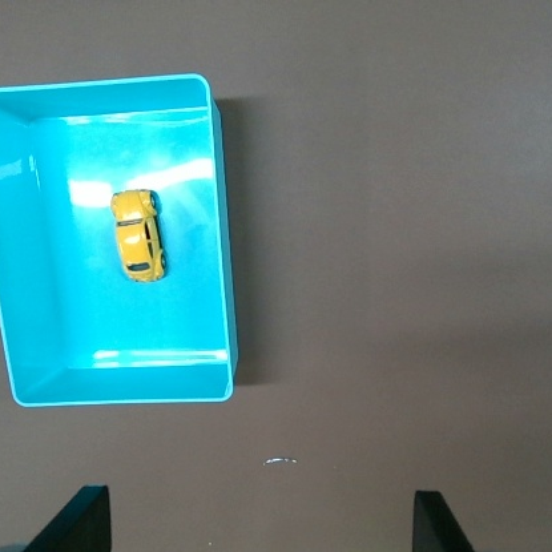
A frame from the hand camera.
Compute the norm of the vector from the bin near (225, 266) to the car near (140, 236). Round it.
Approx. 11 centimeters
